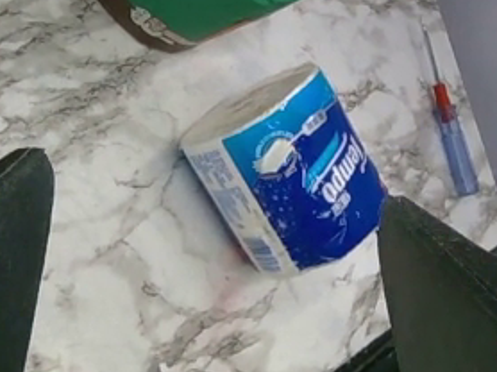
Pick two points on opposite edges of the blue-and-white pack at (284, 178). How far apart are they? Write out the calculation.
True size ≈ 10.4 cm
Edge pixels: (222, 213), (358, 138)
Size in the image = √((358 - 222)² + (213 - 138)²) = 155 px
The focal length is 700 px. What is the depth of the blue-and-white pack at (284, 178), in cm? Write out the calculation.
Distance from the camera = focal length · true size / size in the image = 700 · 10.4 / 155 = 47.0 cm
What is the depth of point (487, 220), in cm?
76.5
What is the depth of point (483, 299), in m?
0.088
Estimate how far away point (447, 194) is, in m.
0.725
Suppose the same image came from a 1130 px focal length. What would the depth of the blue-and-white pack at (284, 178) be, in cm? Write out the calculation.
Distance from the camera = focal length · true size / size in the image = 1130 · 10.4 / 155 = 75.8 cm
